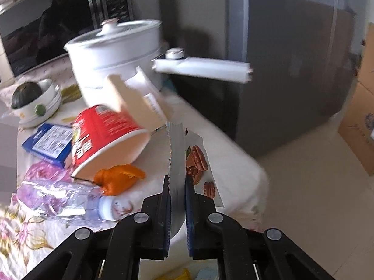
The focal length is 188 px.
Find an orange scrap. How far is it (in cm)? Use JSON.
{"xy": [118, 178], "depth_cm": 24.8}
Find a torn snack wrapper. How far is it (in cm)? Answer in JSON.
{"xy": [178, 150], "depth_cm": 11.9}
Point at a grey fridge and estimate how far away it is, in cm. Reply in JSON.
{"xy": [285, 44], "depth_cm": 36.4}
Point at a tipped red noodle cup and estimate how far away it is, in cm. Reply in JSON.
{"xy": [103, 144], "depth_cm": 24.2}
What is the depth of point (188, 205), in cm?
8.8
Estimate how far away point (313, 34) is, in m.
0.37
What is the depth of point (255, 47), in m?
0.34
